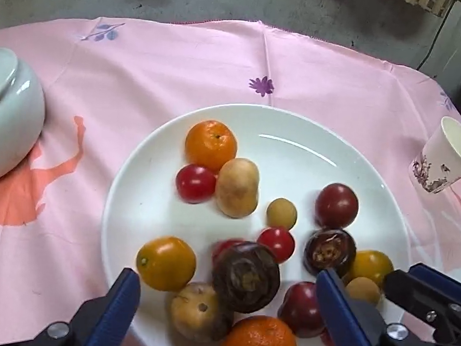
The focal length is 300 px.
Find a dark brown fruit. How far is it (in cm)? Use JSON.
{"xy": [247, 275], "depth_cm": 16.5}
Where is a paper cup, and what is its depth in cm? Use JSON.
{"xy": [448, 158], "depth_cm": 25.4}
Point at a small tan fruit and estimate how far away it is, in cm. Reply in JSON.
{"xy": [362, 290], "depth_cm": 19.3}
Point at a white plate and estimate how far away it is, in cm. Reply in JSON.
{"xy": [275, 119], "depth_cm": 28.4}
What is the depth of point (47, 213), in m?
0.209
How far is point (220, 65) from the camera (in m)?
0.341
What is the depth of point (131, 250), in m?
0.202
